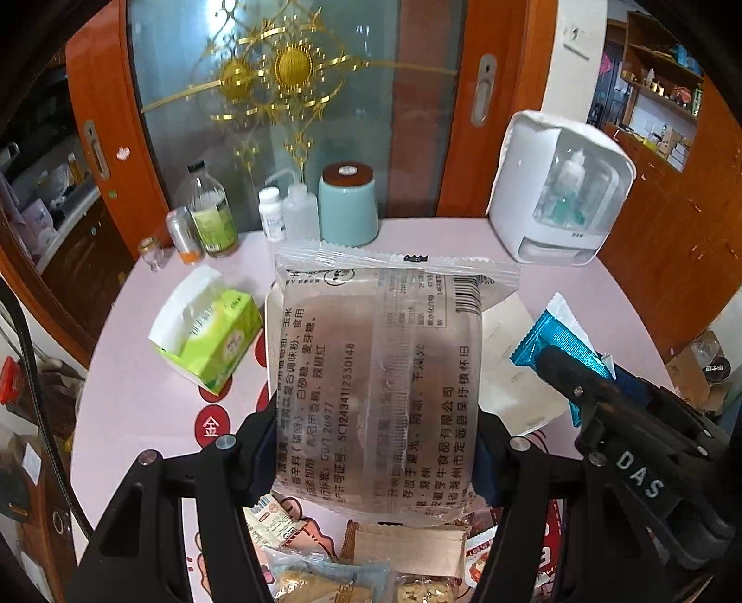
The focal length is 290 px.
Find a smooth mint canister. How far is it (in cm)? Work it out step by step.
Location: (347, 208)
Endpoints: (318, 206), (377, 202)
Span in the image = sqrt((377 - 318)**2 + (206 - 202)**2) = 59 px
Actual span ~ 9.9 cm
Distance = focal length * actual span / span in the image = 290 * 9.9 / 59 = 48.7 cm
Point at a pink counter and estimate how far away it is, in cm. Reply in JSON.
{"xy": [139, 394], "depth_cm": 31.5}
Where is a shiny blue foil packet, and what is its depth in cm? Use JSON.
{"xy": [551, 337], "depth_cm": 13.5}
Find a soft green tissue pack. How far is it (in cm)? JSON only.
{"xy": [218, 337], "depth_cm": 31.1}
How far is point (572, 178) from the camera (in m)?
0.375
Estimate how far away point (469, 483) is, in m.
0.075
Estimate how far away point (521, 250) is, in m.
0.478
